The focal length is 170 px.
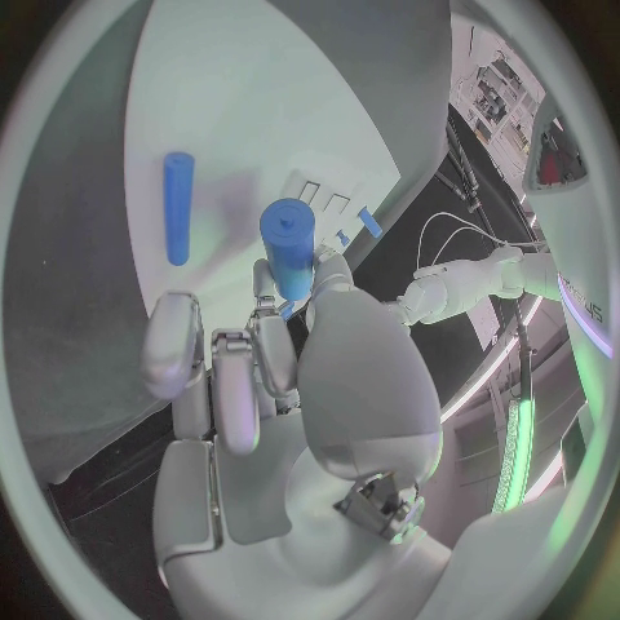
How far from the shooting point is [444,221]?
570mm

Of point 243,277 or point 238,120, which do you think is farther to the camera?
point 243,277

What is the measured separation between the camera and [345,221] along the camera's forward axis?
0.805 ft

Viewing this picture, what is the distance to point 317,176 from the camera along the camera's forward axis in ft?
0.445

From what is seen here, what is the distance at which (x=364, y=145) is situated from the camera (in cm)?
14.1

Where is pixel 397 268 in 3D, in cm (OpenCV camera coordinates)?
(44.7, -15.8, 75.4)

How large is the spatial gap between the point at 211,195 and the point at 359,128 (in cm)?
13.3

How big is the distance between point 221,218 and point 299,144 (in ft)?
0.220

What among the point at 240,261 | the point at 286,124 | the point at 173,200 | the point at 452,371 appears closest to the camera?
the point at 173,200

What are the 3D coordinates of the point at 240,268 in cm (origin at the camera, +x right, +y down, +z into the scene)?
(-6.2, -3.2, 16.2)

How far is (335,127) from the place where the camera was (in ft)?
0.339

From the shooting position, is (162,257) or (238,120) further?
(162,257)

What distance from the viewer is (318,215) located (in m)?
0.155

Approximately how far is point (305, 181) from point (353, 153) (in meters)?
0.060

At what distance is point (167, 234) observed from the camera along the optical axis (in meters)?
0.071

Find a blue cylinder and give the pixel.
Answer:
(291, 249)

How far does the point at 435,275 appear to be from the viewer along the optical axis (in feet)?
1.080

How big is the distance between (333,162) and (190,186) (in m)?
0.125
